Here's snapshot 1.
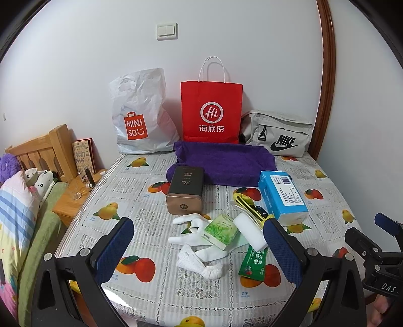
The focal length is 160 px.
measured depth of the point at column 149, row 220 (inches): 13.6
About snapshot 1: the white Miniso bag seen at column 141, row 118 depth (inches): 18.7
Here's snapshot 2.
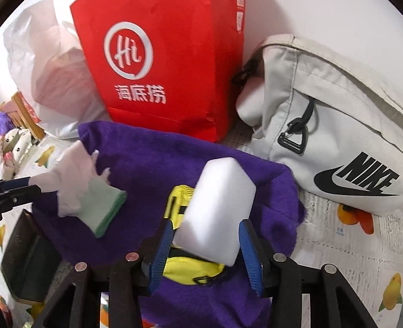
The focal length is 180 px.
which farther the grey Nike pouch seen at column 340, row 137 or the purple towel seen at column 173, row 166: purple towel
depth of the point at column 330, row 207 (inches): 7.7
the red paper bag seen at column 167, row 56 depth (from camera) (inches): 6.6
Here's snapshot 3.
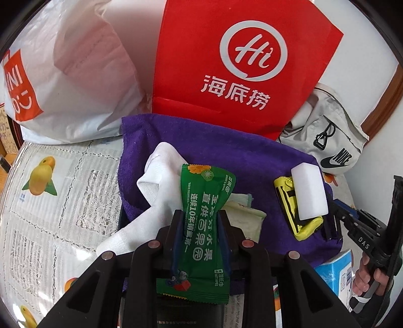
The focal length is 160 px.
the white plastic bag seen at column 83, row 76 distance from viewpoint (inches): 3.7
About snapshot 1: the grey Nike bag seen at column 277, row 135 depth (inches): 22.1
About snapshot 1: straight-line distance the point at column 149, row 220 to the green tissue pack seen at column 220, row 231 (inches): 6.9
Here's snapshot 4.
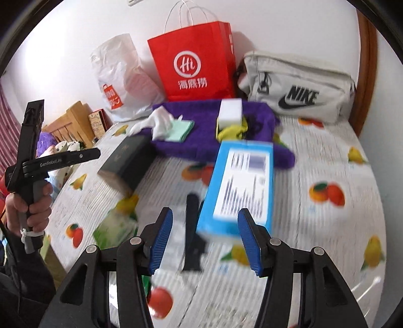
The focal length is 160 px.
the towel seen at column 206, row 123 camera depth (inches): 15.8
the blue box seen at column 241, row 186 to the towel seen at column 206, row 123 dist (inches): 10.1
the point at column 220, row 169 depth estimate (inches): 8.7
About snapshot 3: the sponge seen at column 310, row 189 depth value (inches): 6.8
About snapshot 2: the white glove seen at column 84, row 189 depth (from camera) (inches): 8.0
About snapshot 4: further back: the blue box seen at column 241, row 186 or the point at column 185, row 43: point at column 185, row 43
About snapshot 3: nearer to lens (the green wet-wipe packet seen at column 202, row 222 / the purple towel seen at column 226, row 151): green wet-wipe packet
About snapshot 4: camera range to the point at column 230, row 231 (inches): 6.5
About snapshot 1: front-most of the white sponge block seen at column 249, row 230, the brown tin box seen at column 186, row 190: white sponge block
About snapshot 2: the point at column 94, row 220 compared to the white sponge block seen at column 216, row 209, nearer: white sponge block seen at column 216, row 209
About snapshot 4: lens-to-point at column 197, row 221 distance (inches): 9.4
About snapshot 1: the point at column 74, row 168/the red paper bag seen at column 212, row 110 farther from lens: point at column 74, row 168
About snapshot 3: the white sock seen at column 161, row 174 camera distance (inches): 5.0
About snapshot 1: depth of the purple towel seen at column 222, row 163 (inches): 21.5
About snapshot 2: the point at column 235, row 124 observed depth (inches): 11.5
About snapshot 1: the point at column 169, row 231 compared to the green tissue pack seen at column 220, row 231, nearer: green tissue pack seen at column 220, row 231
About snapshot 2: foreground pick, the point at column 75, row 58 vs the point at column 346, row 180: point at column 346, row 180
